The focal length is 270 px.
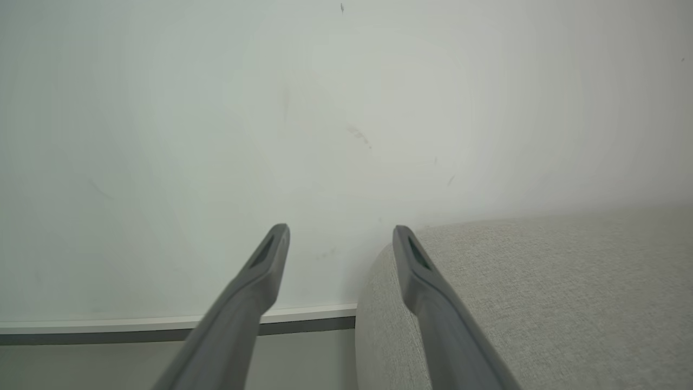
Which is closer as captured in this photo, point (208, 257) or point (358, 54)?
point (358, 54)

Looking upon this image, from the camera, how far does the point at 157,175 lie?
1.248ft

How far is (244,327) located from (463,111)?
0.416 metres

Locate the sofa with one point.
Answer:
(541, 298)

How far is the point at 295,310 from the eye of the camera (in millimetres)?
536

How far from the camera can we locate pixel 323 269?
503 millimetres

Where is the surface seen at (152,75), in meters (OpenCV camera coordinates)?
(-0.238, -0.153, 0.321)

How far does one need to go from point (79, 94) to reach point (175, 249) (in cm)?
25.8

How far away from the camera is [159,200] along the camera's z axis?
0.399 m

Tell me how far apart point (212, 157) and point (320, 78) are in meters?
0.189

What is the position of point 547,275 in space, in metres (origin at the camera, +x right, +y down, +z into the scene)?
(0.188, 0.073, 0.238)

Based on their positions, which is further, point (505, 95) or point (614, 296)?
point (505, 95)

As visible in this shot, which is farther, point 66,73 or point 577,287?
point 66,73

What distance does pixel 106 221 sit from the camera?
402mm

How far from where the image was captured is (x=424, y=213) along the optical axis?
18.61 inches

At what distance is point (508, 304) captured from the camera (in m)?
0.218

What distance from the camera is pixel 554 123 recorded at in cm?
41.3

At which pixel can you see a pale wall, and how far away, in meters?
[270, 135], 0.375 meters

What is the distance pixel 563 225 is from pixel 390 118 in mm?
258
